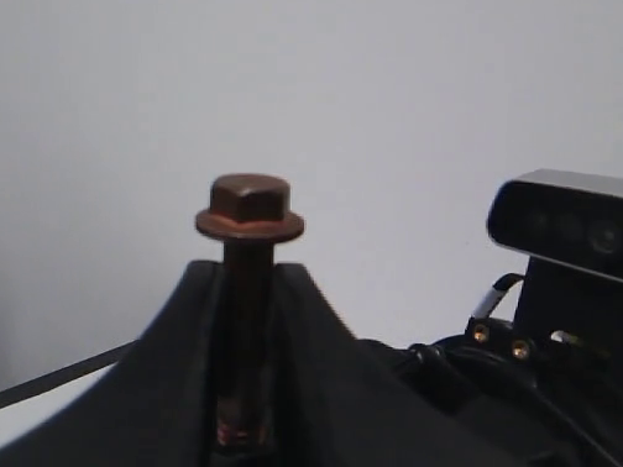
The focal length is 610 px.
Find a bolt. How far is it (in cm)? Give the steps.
Pixel: (250, 218)
Edges: (244, 174), (267, 405)
Span in pixels = √((267 − 244)² + (405 − 174)²) = 232 px
True span ≈ 4.1 cm
Distance from the camera = focal length × true span / span in pixels = 610 × 4.1 / 232 = 10.8 cm
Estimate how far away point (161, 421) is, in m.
0.066
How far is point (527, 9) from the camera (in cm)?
60.1
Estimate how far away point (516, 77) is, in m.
0.617
